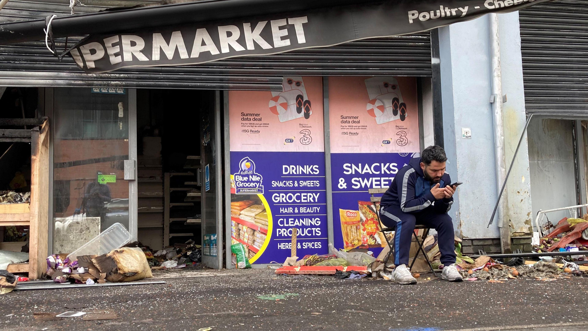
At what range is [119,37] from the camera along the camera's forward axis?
3.61m

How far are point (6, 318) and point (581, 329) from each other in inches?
155

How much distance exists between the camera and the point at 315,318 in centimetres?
350

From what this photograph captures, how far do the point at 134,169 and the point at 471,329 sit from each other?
4.89 meters

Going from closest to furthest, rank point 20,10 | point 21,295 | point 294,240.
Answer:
point 21,295 → point 20,10 → point 294,240

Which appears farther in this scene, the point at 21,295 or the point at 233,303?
the point at 21,295

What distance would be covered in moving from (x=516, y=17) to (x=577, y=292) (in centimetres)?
401

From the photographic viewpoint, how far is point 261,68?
6629mm

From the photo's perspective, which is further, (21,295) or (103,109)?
(103,109)

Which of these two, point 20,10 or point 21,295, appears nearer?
point 21,295

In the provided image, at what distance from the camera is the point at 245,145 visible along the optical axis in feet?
23.3

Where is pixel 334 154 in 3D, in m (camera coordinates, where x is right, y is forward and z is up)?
(0.59, 7.36, 0.16)

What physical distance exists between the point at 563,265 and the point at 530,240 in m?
0.75

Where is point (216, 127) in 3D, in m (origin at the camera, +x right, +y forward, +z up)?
(-1.07, 7.02, 0.52)

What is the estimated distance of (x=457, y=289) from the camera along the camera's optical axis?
15.1 ft

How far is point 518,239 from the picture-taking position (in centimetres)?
642

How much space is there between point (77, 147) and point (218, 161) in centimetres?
183

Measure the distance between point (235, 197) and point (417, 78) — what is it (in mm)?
3301

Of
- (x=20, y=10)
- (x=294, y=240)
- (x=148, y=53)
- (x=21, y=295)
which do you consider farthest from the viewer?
(x=294, y=240)

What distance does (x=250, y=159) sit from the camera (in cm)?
710

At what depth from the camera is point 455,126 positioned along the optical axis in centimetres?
652

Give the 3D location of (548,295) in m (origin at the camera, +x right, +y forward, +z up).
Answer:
(2.12, 4.23, -1.08)

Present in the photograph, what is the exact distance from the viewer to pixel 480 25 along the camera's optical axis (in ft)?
22.0
